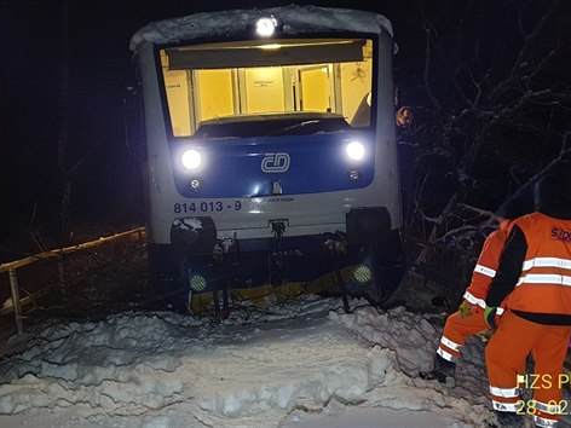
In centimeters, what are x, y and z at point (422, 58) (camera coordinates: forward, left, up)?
(1824, -429, 486)

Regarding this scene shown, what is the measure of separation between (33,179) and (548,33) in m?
18.6

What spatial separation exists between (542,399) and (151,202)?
413cm

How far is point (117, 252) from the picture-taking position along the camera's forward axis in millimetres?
15848

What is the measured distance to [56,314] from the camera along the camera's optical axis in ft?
25.9

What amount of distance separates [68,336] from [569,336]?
4.45 metres

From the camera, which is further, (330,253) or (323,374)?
(330,253)

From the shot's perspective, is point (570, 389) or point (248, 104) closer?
point (570, 389)

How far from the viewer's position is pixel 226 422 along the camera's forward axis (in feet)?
12.3

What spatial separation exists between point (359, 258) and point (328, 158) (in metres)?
1.20

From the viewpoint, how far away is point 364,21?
6.16 m

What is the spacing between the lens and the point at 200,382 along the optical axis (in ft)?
14.1

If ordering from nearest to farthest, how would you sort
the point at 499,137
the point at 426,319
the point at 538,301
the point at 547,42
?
the point at 538,301 → the point at 426,319 → the point at 547,42 → the point at 499,137

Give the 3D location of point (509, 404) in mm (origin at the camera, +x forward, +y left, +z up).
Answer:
(3728, -1436, -1219)

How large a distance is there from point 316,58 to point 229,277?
8.19 ft

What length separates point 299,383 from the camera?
4077mm

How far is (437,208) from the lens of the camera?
20.7 m

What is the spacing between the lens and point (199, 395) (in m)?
4.02

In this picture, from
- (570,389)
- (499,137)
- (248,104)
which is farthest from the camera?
(499,137)

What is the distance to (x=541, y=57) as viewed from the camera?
1538cm

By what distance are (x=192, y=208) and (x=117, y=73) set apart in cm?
1719

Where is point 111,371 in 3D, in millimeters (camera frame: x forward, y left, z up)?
(4563, 1346, -1225)

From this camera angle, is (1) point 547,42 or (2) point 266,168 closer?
(2) point 266,168
